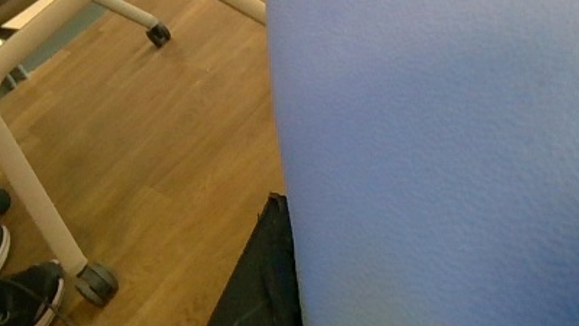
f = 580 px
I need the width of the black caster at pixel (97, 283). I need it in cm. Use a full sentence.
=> The width of the black caster at pixel (97, 283) is 5.4 cm.
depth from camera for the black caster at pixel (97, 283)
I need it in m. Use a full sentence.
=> The depth of the black caster at pixel (97, 283) is 0.780 m.
